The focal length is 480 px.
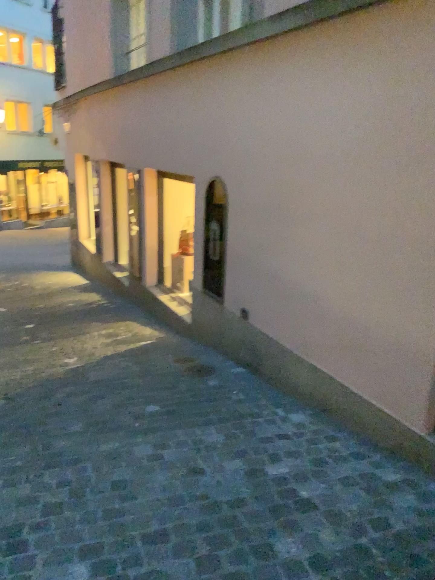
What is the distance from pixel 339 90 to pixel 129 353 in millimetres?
2786

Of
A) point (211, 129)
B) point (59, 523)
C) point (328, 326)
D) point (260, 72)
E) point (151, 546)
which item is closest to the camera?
point (151, 546)

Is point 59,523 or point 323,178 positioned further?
point 323,178

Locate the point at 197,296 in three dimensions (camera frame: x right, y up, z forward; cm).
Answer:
(-20, -13, 484)

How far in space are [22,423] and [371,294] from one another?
2.23 meters

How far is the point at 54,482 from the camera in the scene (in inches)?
91.0

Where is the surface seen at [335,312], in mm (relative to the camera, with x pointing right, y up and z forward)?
(722, -177, 2920)

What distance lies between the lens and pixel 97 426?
2910 mm

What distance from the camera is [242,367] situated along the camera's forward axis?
12.9 feet

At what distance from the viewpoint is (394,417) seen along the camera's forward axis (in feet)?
8.35

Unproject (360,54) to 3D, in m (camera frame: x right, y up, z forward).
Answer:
(0.76, 1.21, 2.54)

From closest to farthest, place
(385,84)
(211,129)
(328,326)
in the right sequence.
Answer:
(385,84), (328,326), (211,129)

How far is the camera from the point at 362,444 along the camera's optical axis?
2607 millimetres

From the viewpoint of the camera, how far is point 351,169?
266 centimetres

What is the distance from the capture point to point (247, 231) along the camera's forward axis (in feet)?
12.5

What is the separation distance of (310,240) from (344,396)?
99 centimetres

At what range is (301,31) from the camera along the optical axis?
2.97 meters

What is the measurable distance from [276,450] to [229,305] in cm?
187

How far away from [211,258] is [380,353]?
7.28ft

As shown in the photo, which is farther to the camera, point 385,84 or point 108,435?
point 108,435

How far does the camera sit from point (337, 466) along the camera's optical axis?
7.81 feet

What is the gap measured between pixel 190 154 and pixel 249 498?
3487 mm

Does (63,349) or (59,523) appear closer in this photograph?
(59,523)
